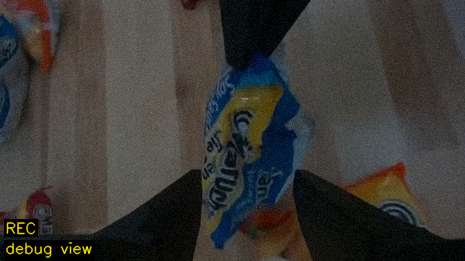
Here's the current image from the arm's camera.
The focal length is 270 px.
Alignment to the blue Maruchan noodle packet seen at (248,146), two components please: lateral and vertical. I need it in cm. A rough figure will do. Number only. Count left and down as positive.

[0, -1]

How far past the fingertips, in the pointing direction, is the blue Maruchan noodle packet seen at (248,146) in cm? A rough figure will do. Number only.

1

